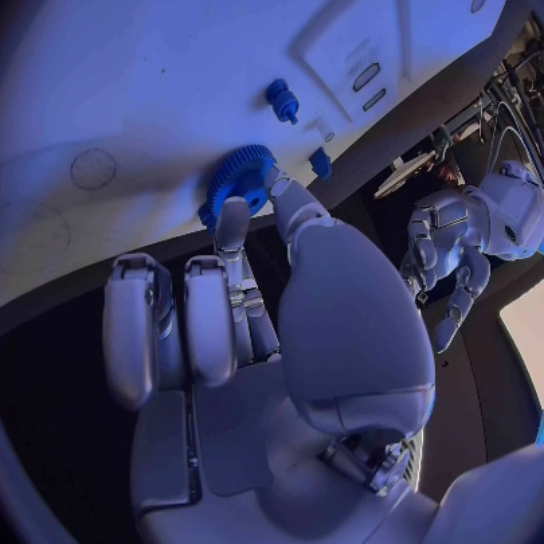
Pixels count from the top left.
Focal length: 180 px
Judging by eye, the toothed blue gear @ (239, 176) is 11.7 cm from the camera.
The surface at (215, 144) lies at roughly 9.5 cm from the camera.
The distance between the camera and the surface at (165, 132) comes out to 6.8 cm.
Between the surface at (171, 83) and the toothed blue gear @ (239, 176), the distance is 6.9 cm.
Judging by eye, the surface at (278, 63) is 6.5 cm from the camera.
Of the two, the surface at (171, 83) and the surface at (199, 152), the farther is the surface at (199, 152).
